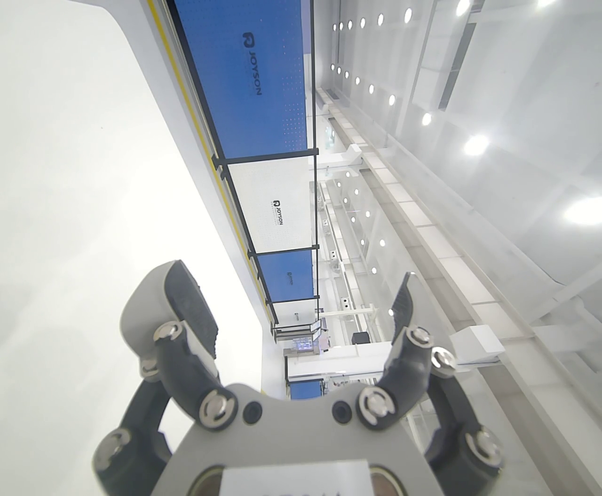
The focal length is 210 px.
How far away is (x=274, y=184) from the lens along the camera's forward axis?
5.445 feet

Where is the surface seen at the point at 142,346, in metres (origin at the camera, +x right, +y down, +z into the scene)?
(-0.058, 0.035, 0.079)

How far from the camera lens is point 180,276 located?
94 millimetres

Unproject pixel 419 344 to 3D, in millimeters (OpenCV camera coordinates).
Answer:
(46, 33, 78)

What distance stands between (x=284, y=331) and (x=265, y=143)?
262.8 cm

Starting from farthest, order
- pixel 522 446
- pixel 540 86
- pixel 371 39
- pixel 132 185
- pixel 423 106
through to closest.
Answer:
pixel 371 39 → pixel 423 106 → pixel 522 446 → pixel 540 86 → pixel 132 185

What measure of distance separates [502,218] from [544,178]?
0.663 m

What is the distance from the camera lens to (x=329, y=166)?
5334mm

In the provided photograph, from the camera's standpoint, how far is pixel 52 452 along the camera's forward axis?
15.4 centimetres

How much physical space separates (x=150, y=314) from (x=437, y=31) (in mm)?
5221

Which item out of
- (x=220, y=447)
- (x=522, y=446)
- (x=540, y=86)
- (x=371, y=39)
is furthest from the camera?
(x=371, y=39)

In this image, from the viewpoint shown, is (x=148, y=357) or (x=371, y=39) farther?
(x=371, y=39)

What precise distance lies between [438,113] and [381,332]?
412.5 centimetres

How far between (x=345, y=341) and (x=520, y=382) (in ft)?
8.396

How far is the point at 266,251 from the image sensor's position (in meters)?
2.226

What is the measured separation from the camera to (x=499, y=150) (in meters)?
2.818

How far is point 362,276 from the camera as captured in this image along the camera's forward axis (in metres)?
5.441

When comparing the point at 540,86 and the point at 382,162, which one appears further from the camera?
the point at 382,162

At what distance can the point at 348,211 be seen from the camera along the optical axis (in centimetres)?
583.4

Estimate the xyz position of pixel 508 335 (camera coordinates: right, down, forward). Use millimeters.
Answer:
(3003, 1134, 2959)

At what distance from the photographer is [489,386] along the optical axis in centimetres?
304.0

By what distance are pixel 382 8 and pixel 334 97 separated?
2.574 meters

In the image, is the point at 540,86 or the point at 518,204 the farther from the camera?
the point at 518,204
